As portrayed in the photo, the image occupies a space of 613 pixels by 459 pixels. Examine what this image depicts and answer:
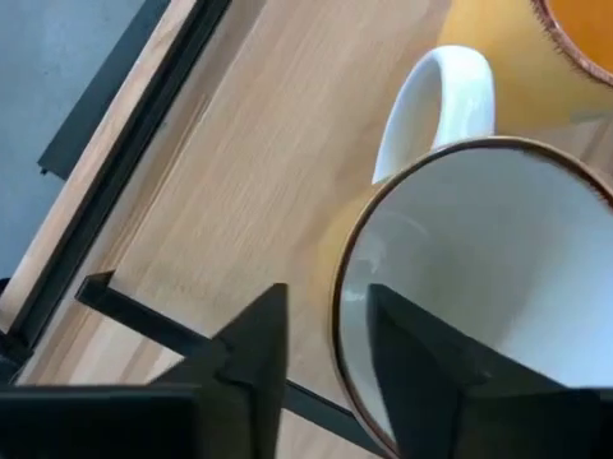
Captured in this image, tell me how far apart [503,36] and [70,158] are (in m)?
0.657

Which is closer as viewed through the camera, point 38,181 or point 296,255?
point 296,255

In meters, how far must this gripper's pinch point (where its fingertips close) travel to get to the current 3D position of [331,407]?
0.150

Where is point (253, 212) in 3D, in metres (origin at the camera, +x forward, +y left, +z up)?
(0.223, 0.029, 0.009)

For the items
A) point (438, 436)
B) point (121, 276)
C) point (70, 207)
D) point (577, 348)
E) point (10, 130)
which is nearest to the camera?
point (438, 436)

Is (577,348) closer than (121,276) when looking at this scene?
Yes

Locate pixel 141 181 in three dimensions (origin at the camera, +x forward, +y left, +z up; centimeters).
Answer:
(35.3, 14.3, 4.1)

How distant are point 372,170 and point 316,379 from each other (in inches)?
4.72

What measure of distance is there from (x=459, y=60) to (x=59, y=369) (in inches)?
15.14

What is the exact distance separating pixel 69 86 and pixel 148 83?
0.993 meters

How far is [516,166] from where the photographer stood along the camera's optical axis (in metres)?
0.106

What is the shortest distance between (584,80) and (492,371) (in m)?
0.115

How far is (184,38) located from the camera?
0.343 meters

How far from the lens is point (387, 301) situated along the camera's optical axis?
0.306 ft

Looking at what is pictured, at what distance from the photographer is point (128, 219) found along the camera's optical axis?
0.354 meters

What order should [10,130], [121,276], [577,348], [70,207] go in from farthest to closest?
[10,130], [70,207], [121,276], [577,348]

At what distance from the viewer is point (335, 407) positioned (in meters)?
0.235

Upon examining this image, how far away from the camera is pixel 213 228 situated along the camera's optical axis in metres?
0.222

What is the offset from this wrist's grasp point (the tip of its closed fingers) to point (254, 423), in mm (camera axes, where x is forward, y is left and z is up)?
(-52, 15, -7)

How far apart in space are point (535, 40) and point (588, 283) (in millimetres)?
80

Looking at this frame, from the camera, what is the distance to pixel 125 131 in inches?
13.29

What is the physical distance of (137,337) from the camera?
357 millimetres

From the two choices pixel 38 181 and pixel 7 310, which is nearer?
pixel 7 310

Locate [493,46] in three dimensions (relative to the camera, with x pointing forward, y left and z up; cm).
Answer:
(15.9, -7.1, 7.0)

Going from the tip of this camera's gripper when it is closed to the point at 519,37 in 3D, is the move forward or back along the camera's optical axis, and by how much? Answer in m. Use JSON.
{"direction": "forward", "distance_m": 0.032}

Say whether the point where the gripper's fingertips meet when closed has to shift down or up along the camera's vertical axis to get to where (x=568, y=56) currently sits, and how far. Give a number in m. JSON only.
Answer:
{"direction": "up", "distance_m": 0.073}

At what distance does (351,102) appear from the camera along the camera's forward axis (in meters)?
0.229
